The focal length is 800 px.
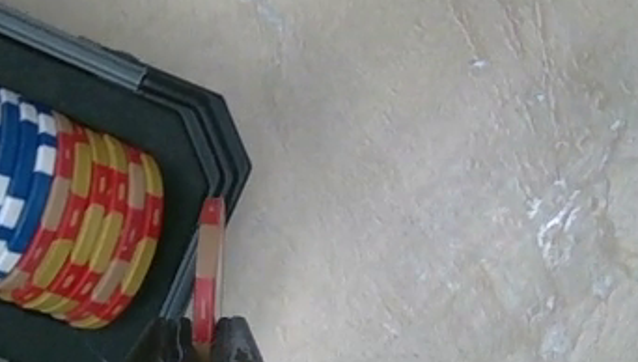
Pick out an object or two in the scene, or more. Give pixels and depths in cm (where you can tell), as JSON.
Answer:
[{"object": "red-and-white poker chip", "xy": [206, 277]}, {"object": "red-and-yellow chips", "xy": [99, 236], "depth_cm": 15.0}]

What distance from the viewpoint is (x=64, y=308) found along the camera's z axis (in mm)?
155

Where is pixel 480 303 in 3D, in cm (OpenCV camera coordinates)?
(4.5, 3.5, 23.1)

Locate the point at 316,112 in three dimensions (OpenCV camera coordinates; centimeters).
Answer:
(-0.1, -1.8, 21.8)

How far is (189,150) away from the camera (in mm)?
164

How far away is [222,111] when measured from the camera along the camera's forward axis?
0.557 feet

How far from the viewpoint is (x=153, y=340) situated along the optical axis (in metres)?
0.12

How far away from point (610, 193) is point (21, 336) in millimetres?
164

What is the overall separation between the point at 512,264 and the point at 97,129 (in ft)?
0.41

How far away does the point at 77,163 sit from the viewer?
0.497 ft

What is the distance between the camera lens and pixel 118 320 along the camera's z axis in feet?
0.53

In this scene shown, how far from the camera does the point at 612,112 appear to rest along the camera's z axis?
232 mm

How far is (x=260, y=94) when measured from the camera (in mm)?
215

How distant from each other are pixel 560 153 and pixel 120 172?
0.13 meters

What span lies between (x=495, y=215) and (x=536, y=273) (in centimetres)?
2.1

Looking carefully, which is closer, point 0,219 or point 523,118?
point 0,219

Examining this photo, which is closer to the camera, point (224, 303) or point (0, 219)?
point (0, 219)
